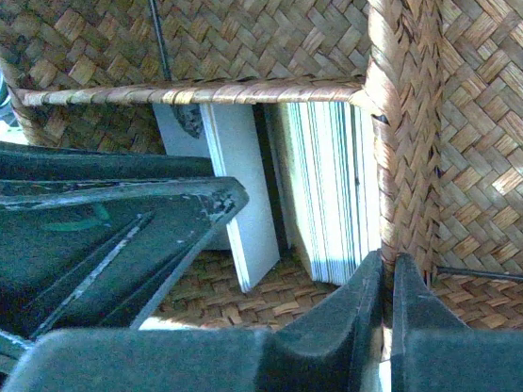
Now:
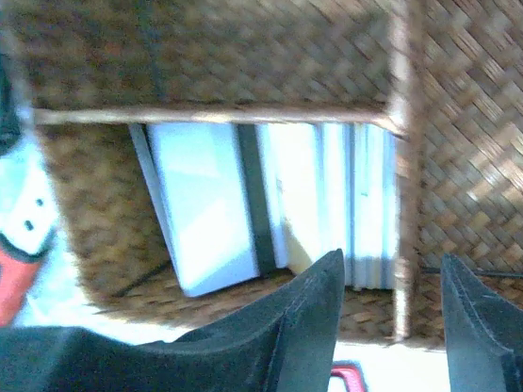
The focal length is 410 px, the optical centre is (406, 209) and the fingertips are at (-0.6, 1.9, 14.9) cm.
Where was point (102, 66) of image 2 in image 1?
[100, 44]
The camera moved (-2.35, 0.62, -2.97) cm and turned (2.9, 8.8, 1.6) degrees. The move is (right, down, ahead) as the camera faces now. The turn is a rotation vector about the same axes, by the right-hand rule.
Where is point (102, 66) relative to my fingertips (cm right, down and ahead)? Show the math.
Same point in image 1: (100, 44)
Lens distortion: small
Without the rotation = (100, 44) rotated by (-2.9, -8.8, -1.6) degrees = (-9, 57)
Parallax in x = -9 - 102 = -111 px
Pixels from centre = -9 - 406 = -415 px
Depth = (focal length · move right - pixels from centre · move ahead) / parallax = (410 · (-2.35) - (-415) · (-2.97)) / (-111) = (-963.5 - 1232.55) / (-111) = -2196.05 / (-111) = 19.8 cm
Right of the camera ≈ -14.9 cm
Down from the camera ≈ -7.0 cm
Offset = (right, down, depth) - fingertips = (-14.9, -7.0, 19.8) - (-0.6, 1.9, 14.9) = (-14.3, -8.9, 4.9) cm
Between the fingers? no
